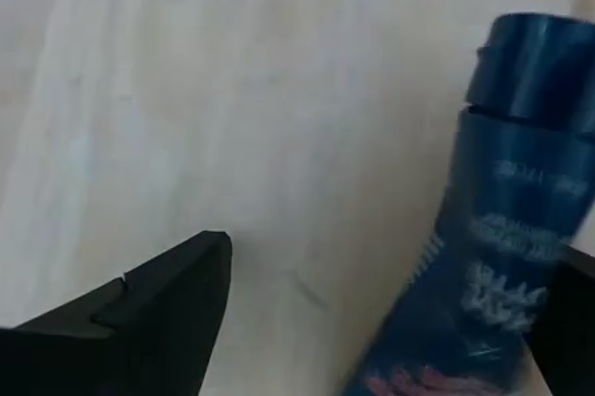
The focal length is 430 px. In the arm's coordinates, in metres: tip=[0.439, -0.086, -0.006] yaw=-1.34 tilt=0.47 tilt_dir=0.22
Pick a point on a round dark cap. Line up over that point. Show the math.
Round dark cap: at (566, 71)
Spot straight below the gripper: (361, 238)
Gap right in the image ~ 0.027 m
Gap up in the image ~ 0.029 m
Image right, in the arm's axes = (cos(yaw), sin(yaw)) = (cos(-1.34), sin(-1.34)) = (0.229, -0.973)
Image up, in the arm's axes = (-sin(yaw), cos(yaw)) = (0.973, 0.229)
Move = gap right * image right + gap up * image up = 0.027 * (0.229, -0.973) + 0.029 * (0.973, 0.229) = (0.034, -0.020) m
Target = tip + move = (0.439, -0.086) + (0.034, -0.020) = (0.473, -0.106) m
Length of the move = sqrt(0.034**2 + (-0.020)**2) = 0.039 m
Lined up already (within 0.02 m)? 0.039 >= 0.02, so no
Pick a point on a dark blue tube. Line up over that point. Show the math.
Dark blue tube: at (519, 198)
Spot straight below the gripper: (361, 238)
Gap right in the image ~ 0.021 m
Gap up in the image ~ 0.008 m
Image right, in the arm's axes = (cos(yaw), sin(yaw)) = (cos(-1.34), sin(-1.34)) = (0.229, -0.973)
Image up, in the arm's axes = (-sin(yaw), cos(yaw)) = (0.973, 0.229)
Move = gap right * image right + gap up * image up = 0.021 * (0.229, -0.973) + 0.008 * (0.973, 0.229) = (0.013, -0.019) m
Target = tip + move = (0.439, -0.086) + (0.013, -0.019) = (0.452, -0.105) m
Length of the move = sqrt(0.013**2 + (-0.019)**2) = 0.023 m
Lined up already (within 0.02 m)? 0.023 >= 0.02, so no
